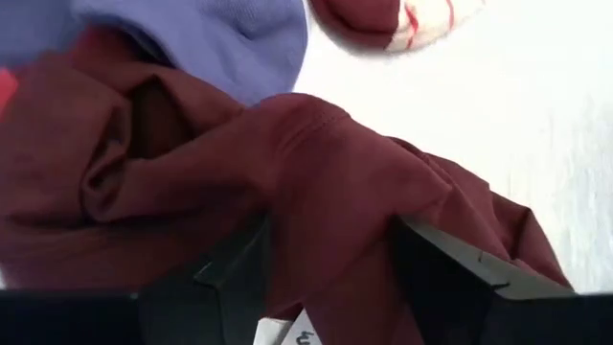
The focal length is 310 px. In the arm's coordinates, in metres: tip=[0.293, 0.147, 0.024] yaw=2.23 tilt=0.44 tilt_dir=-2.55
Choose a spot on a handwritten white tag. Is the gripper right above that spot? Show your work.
Handwritten white tag: pixel (303, 329)
Spot straight below the gripper: (335, 223)
Offset right in the image: about -0.011 m
Offset up in the image: about -0.048 m
Image right, in the arm's axes = (cos(yaw), sin(yaw)) = (cos(2.23), sin(2.23)) = (-0.612, 0.790)
Image up, in the arm's axes = (-sin(yaw), cos(yaw)) = (-0.790, -0.612)
Move = offset right * image right + offset up * image up = -0.011 * (-0.612, 0.790) + (-0.048) * (-0.790, -0.612) = (0.045, 0.021) m
Goal = tip + move = (0.293, 0.147) + (0.045, 0.021) = (0.338, 0.168) m
Distance to move = sqrt(0.045^2 + 0.021^2) = 0.050 m
Lined up (within 0.02 m)? 0.050 >= 0.02, so no
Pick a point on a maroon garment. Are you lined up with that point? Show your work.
Maroon garment: pixel (144, 163)
Spot straight below the gripper: (335, 223)
Offset right in the image: about -0.062 m
Offset up in the image: about 0.021 m
Image right, in the arm's axes = (cos(yaw), sin(yaw)) = (cos(2.23), sin(2.23)) = (-0.612, 0.790)
Image up, in the arm's axes = (-sin(yaw), cos(yaw)) = (-0.790, -0.612)
Move = offset right * image right + offset up * image up = -0.062 * (-0.612, 0.790) + 0.021 * (-0.790, -0.612) = (0.021, -0.062) m
Goal = tip + move = (0.293, 0.147) + (0.021, -0.062) = (0.314, 0.085) m
Distance to move = sqrt(0.021^2 + (-0.062)^2) = 0.065 m
Lined up (within 0.02 m)? 0.065 >= 0.02, so no
